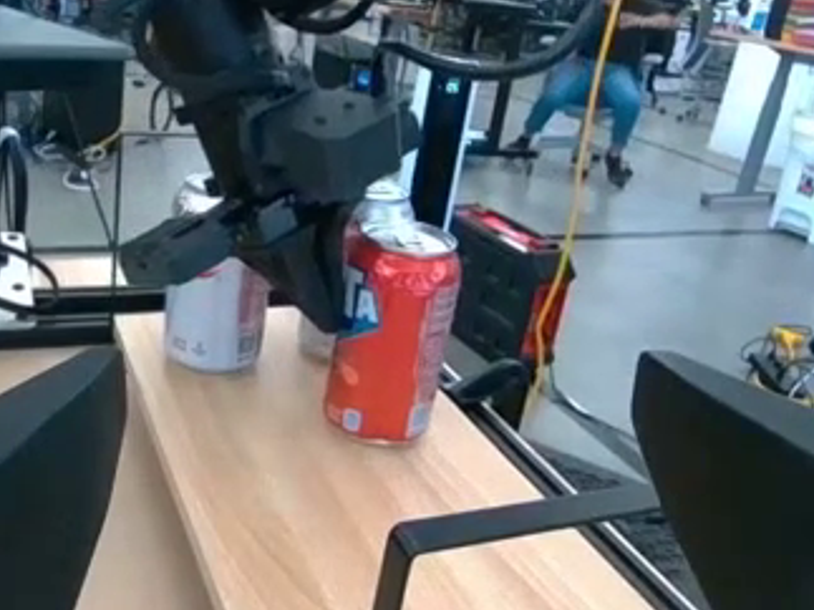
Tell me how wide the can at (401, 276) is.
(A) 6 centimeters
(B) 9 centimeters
A
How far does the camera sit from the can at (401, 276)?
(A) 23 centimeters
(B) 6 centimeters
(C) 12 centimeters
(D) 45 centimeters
D
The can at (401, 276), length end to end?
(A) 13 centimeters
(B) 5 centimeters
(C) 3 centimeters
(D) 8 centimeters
A
